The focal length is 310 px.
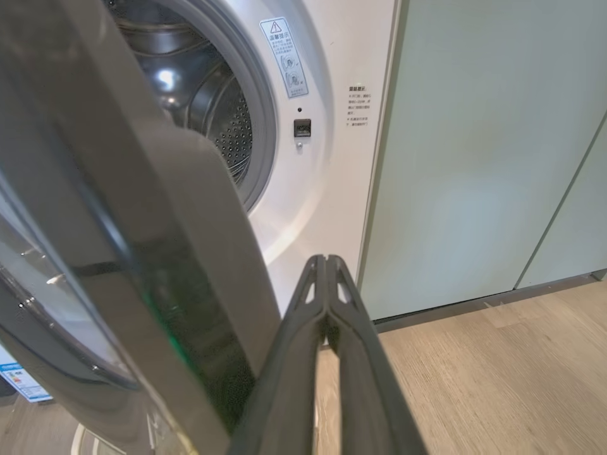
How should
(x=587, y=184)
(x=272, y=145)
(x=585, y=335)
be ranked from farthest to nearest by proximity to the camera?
(x=585, y=335) → (x=587, y=184) → (x=272, y=145)

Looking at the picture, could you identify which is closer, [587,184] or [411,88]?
[411,88]

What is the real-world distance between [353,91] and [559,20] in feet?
0.971

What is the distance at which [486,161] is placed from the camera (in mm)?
460

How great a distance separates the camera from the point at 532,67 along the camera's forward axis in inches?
15.12

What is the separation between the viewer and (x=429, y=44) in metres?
0.340

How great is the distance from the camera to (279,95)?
14.06 inches

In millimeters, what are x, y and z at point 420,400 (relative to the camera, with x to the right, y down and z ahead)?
(226, 337, 583)

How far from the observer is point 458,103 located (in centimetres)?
39.2

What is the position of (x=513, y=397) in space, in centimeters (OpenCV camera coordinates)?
(42.1, 34.4, 58.5)

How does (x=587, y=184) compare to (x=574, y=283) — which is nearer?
(x=587, y=184)

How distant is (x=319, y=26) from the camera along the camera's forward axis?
308 mm

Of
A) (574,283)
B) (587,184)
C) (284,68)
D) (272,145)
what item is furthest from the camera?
(574,283)

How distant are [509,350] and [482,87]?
604mm

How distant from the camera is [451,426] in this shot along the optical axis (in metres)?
0.544

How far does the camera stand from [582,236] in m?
0.655

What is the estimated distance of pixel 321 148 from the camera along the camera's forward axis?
400 millimetres

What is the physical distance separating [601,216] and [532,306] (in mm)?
289

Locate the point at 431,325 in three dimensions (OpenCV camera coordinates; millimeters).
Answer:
(311, 239, 735)

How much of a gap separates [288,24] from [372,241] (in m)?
0.326

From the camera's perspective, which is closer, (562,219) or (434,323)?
(562,219)

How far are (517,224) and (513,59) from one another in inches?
12.81

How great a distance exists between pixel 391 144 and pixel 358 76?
0.103 meters
